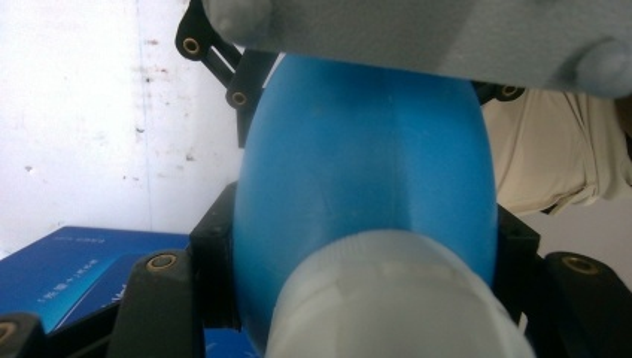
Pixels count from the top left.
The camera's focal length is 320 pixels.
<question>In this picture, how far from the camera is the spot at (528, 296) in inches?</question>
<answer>3.0 in</answer>
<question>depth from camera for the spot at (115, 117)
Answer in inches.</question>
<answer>11.6 in</answer>
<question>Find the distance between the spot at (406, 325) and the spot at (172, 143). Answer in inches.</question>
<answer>11.8 in</answer>
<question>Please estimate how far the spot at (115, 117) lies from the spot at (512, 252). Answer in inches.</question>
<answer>12.8 in</answer>
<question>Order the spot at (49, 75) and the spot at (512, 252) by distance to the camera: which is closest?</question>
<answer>the spot at (512, 252)</answer>
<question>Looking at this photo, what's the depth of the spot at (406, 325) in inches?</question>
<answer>1.8 in</answer>
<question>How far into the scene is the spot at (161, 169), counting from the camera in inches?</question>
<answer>12.1 in</answer>
